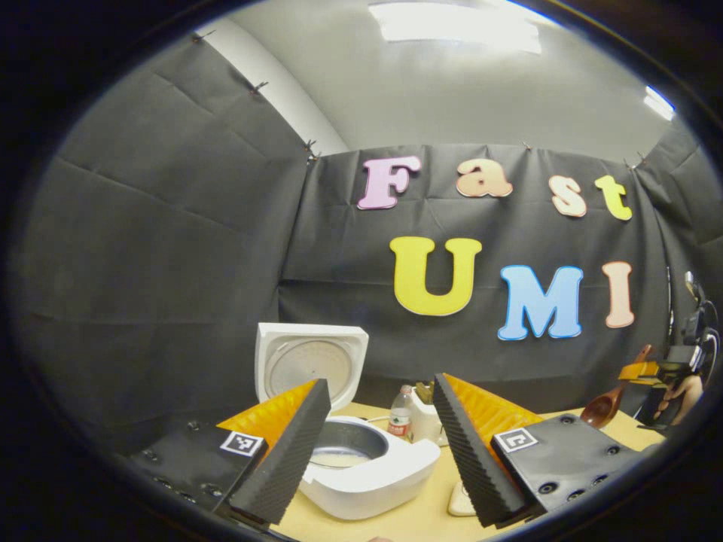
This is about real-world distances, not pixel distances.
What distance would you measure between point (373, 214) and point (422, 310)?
54.0cm

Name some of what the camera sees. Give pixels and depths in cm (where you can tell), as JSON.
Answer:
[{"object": "wooden spoon", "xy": [602, 408]}, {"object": "white rice cooker", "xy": [379, 478]}, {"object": "small bottle", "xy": [401, 412], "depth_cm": 59.1}, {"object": "white chopstick holder", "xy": [429, 423], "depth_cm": 52.2}, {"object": "inner pot", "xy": [342, 446], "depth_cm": 47.5}]

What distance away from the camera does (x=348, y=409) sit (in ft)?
2.758

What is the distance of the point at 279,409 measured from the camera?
0.101m

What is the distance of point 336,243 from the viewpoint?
3.593 feet

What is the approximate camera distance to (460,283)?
2.760 ft

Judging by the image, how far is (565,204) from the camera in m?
0.728

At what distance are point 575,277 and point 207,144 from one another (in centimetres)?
150.8

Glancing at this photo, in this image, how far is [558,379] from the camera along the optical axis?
1.954 feet

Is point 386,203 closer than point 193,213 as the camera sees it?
No

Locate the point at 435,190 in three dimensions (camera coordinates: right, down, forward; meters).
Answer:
(0.330, -0.415, 0.996)

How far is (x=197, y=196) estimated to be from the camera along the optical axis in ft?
2.170

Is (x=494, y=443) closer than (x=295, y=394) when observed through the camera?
Yes

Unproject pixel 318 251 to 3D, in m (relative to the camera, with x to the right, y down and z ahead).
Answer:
(-0.201, -0.102, 1.115)

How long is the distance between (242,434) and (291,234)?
1221 millimetres

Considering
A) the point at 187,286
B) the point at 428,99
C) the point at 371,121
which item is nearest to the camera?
the point at 187,286

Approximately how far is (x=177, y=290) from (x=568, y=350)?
1406mm

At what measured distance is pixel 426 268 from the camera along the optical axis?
91.6 centimetres
